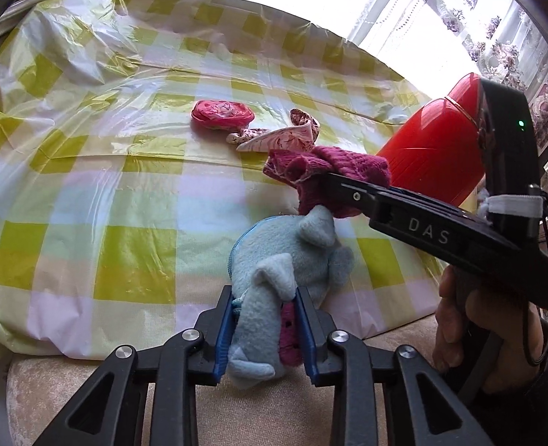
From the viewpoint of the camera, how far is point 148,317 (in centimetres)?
11.4

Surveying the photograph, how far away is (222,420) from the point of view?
8.9 cm

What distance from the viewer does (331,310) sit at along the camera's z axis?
0.534 feet

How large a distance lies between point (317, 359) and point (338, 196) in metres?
0.108

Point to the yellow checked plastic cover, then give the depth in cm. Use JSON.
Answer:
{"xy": [119, 199], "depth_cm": 14.8}

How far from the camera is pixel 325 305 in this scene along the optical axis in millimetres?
163

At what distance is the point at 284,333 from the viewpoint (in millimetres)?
101

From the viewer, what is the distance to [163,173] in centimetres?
17.8

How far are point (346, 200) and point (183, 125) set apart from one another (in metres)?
0.193

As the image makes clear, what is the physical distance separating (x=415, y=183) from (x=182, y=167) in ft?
0.817

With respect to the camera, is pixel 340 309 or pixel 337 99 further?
pixel 337 99

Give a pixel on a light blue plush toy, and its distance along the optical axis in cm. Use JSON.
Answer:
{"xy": [286, 258], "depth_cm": 11.6}

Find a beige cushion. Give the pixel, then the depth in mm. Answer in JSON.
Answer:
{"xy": [267, 414], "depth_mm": 97}

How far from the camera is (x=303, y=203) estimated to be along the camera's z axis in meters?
0.171

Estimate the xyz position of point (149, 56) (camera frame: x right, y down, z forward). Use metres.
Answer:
(-0.218, -0.305, 0.282)

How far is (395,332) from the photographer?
0.174 meters

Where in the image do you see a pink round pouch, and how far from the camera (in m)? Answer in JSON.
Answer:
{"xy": [222, 114], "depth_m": 0.220}

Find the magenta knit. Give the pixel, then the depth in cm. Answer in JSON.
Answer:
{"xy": [326, 170], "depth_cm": 15.8}

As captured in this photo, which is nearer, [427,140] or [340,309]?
[340,309]

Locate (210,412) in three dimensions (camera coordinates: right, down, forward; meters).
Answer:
(-0.034, 0.104, 0.090)

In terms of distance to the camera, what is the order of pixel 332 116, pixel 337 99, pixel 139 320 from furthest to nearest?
1. pixel 337 99
2. pixel 332 116
3. pixel 139 320

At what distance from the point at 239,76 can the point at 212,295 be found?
1.294 feet
